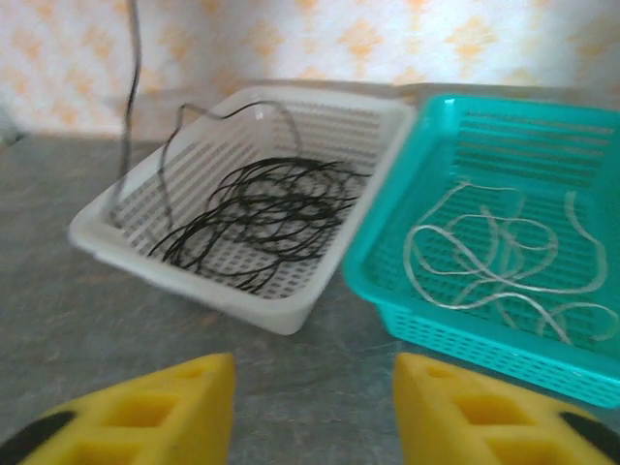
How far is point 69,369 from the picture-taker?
368 millimetres

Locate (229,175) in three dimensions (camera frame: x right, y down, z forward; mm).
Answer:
(-122, -77, 543)

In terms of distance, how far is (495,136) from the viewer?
19.34 inches

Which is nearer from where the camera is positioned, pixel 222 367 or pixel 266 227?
pixel 222 367

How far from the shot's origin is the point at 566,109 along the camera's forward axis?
447 mm

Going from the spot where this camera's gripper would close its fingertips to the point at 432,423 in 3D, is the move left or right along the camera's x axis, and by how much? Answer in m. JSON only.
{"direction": "right", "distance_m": 0.021}

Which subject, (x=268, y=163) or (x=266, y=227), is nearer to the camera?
(x=266, y=227)

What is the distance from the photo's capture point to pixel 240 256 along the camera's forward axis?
449 mm

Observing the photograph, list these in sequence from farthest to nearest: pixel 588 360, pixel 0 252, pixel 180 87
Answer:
pixel 180 87, pixel 0 252, pixel 588 360

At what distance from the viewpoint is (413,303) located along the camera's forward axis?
268mm

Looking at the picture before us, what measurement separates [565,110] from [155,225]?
0.507 metres

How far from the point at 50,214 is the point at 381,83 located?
1.710ft

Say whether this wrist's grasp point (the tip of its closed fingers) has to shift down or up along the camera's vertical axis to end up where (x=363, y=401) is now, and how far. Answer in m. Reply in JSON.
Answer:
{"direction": "down", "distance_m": 0.113}

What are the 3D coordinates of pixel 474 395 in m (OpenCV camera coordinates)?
(0.030, 0.031, 0.071)

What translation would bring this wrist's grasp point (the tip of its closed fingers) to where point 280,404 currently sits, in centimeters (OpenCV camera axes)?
(-2.9, 11.7, 23.5)

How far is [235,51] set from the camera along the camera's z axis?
56.9 cm

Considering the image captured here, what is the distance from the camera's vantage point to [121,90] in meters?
0.660

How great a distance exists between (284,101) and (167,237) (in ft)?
0.837

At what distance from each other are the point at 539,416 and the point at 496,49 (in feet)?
1.768

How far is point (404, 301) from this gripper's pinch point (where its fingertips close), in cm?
18.7

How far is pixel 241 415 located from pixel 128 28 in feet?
1.906

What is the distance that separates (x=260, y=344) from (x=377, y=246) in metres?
0.152

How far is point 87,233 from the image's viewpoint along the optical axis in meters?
0.359

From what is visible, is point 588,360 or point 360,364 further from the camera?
point 360,364

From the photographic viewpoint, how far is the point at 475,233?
0.446m

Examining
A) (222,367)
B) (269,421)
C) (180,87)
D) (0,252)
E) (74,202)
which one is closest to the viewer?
(222,367)

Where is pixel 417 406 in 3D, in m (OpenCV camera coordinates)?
(0.021, 0.036, 0.077)
